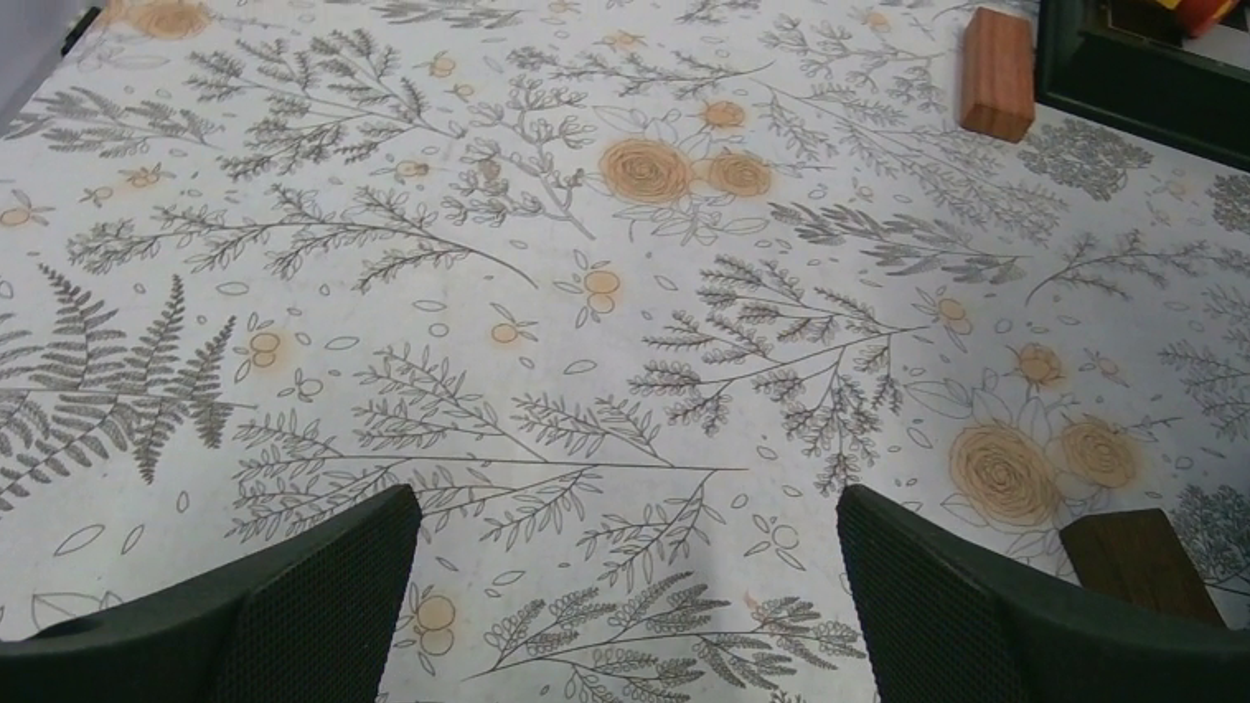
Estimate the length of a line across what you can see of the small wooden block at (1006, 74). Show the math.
Real span ~ 3.2 cm
Opposite edges: (962, 73), (1031, 76)
Apparent span = sqrt((1031 - 962)**2 + (76 - 73)**2) = 69 px
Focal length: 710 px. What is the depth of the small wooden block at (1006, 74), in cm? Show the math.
Depth = focal length * real span / apparent span = 710 * 3.2 / 69 = 32.9 cm
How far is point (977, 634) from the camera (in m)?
0.090
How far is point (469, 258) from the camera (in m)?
0.262
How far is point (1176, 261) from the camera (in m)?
0.312
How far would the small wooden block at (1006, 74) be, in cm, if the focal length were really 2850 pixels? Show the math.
Depth = focal length * real span / apparent span = 2850 * 3.2 / 69 = 132.2 cm
